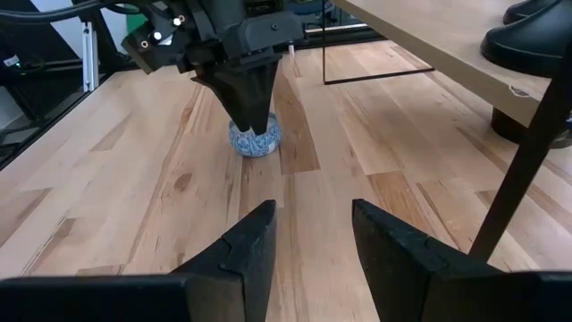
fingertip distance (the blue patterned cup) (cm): 23.2
